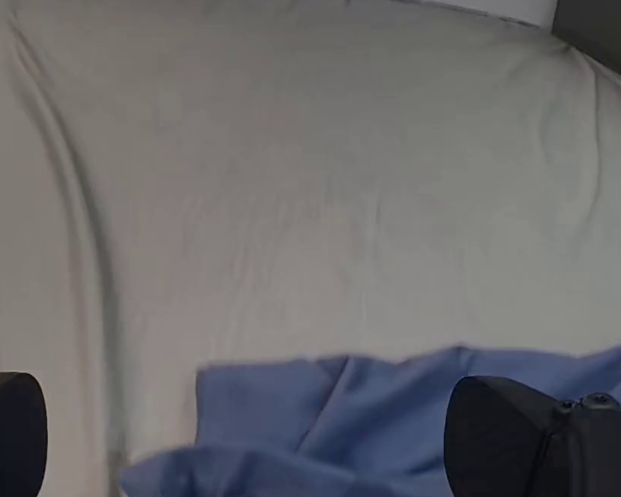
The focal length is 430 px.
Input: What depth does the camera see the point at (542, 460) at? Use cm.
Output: about 6.4 centimeters
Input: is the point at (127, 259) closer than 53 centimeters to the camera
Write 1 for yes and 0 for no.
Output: 1
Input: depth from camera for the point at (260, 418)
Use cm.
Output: about 24.2 centimeters
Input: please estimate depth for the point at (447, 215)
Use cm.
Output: about 41.8 centimeters
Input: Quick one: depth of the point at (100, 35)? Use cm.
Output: about 68.2 centimeters
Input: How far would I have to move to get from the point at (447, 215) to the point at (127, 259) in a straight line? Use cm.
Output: about 29.7 centimeters
